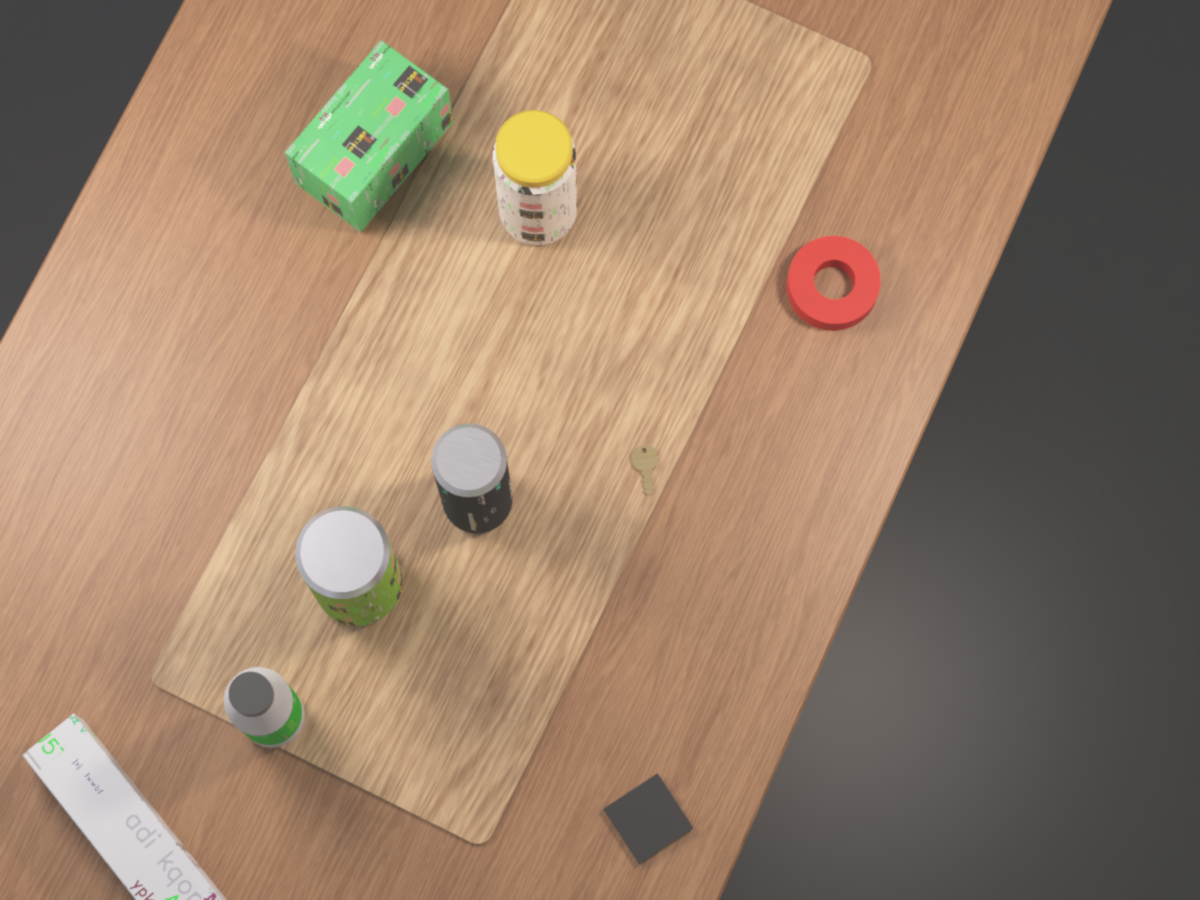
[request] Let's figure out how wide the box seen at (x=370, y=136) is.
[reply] ~0.09 m
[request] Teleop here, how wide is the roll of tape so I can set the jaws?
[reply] ~0.07 m
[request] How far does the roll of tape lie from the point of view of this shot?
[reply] ~1.83 m
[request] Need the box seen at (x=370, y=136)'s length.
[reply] ~0.13 m
